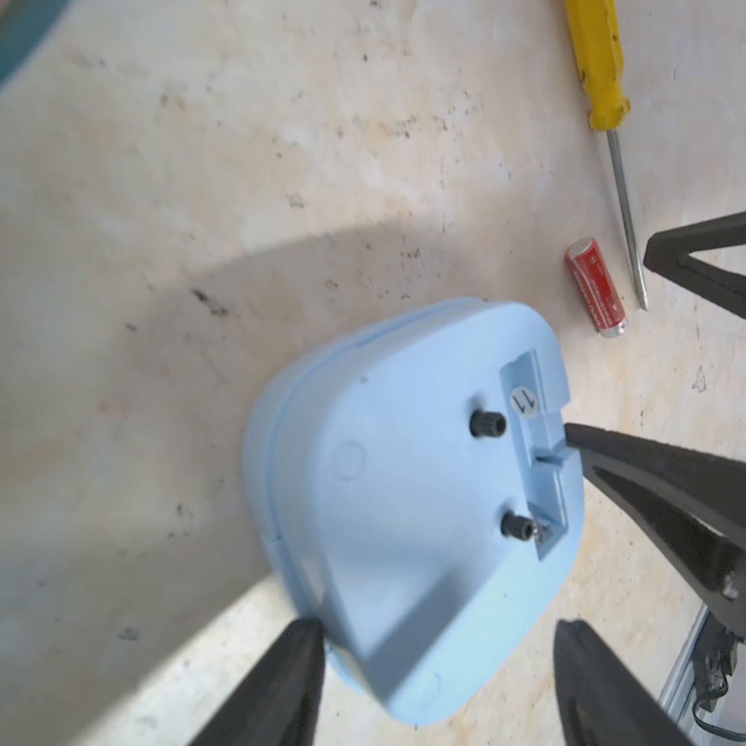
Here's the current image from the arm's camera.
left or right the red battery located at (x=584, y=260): Right.
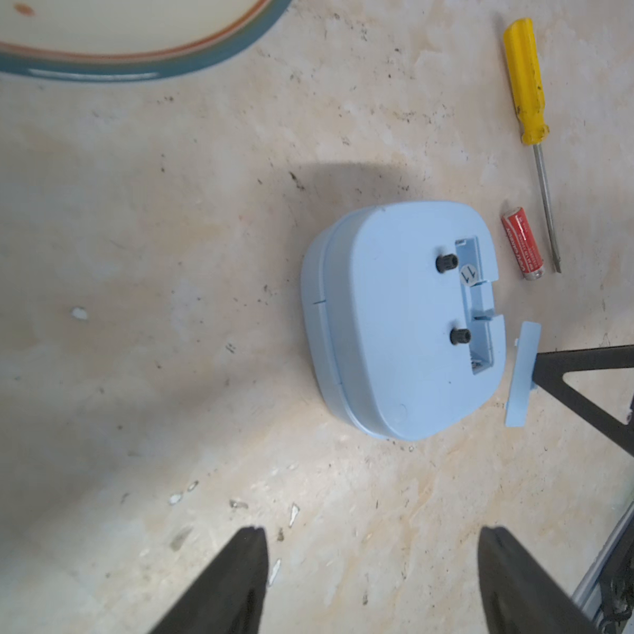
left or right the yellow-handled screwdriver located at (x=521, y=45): Right.
